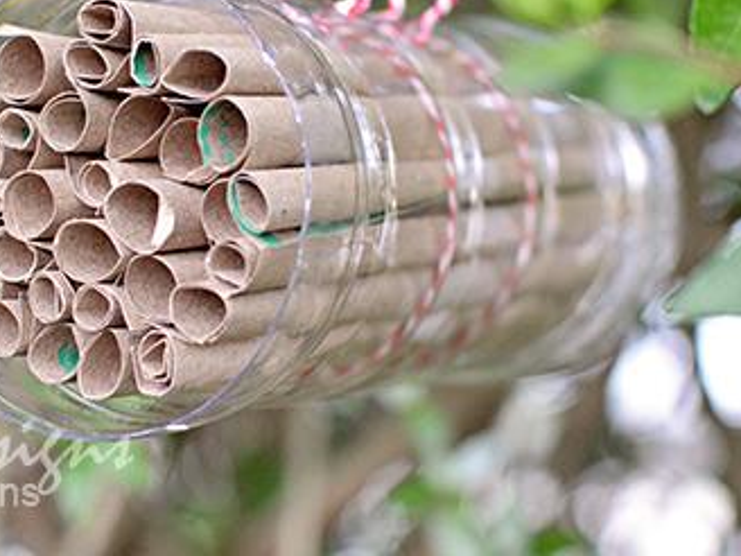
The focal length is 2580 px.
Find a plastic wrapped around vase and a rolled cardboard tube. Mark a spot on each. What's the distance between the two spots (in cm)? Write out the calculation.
Plastic wrapped around vase: at (251, 206), depth ≈ 49.3 cm
Rolled cardboard tube: at (272, 134), depth ≈ 49.3 cm
Gap across the image ≈ 1.4 cm
Depth gap = 49.3 − 49.3 = 0.0 cm
Straight-line distance = √(gap across the image² + depth gap²) = √(1.4² + 0.0²) = 1.4 cm
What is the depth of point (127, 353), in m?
0.502
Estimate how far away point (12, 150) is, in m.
0.516
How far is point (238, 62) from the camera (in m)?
0.497
